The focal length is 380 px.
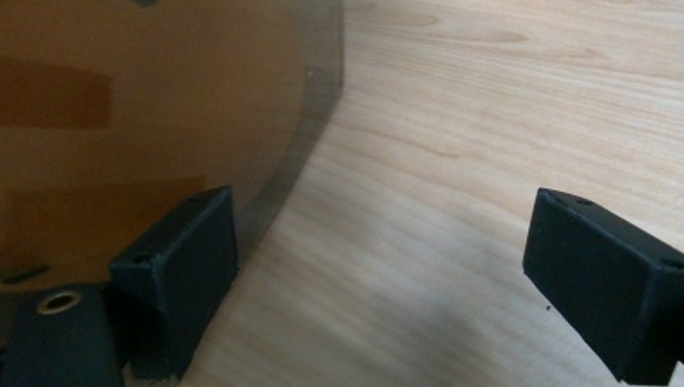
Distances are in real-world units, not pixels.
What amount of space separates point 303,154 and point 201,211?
0.292ft

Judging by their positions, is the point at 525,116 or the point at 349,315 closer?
the point at 349,315

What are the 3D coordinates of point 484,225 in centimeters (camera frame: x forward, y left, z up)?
(13.9, -5.3, -1.2)

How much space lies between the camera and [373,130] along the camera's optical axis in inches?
6.81

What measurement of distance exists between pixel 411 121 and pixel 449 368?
0.345 ft

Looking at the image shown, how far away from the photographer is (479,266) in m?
0.130

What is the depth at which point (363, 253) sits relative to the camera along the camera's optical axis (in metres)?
0.138

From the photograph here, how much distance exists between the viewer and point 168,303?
0.065 meters

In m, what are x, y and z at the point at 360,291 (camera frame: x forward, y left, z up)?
(0.130, -0.006, -0.034)

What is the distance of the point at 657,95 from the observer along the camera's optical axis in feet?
0.549

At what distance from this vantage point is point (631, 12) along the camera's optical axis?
204 mm

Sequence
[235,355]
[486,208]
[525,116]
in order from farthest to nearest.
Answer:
1. [525,116]
2. [486,208]
3. [235,355]

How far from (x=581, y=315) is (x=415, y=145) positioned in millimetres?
100

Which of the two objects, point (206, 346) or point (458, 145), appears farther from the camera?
point (458, 145)

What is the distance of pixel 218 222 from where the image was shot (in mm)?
87

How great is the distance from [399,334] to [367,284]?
0.78 inches

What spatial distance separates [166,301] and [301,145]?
108 millimetres

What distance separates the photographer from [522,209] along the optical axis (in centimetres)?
14.1

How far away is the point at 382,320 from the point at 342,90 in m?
0.114

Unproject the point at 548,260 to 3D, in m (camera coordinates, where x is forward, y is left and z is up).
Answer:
(0.088, -0.049, -0.016)

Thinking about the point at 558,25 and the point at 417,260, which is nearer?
the point at 417,260

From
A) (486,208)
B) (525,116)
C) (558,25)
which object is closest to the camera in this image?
(486,208)

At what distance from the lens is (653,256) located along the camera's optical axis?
6.4 cm
